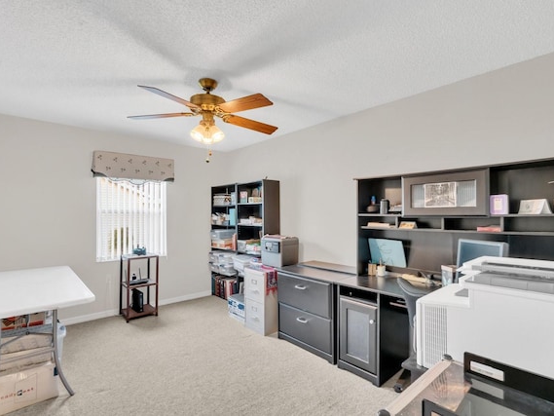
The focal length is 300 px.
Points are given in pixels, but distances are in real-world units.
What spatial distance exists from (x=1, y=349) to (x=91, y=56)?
220 cm

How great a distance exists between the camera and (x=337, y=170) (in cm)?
350

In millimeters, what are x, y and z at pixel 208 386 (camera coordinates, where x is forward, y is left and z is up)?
(2405, 540, -1420)

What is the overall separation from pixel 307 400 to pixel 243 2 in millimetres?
2604

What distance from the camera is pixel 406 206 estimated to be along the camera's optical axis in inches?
99.9

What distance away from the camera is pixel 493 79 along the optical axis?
91.2 inches

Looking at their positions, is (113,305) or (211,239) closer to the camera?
(113,305)

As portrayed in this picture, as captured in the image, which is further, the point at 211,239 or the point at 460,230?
the point at 211,239

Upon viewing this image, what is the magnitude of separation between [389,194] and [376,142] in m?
0.59

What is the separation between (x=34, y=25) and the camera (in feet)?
5.94

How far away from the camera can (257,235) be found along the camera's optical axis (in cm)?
481

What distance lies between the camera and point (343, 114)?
335cm

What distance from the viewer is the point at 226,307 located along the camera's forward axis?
435 cm

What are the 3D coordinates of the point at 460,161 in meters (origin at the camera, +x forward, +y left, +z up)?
(2.52, -1.57, 0.40)

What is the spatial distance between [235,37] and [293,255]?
2.48 metres

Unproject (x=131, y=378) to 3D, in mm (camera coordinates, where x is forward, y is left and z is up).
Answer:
(2540, 1209, -1424)

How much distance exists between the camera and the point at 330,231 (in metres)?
3.56

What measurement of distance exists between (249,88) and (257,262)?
2.19 metres

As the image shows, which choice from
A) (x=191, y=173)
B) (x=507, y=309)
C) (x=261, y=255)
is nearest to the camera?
(x=507, y=309)

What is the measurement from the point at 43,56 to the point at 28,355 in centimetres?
217

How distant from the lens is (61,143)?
377cm

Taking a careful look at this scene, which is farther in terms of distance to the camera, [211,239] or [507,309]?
[211,239]

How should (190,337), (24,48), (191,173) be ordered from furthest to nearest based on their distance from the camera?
(191,173) > (190,337) > (24,48)
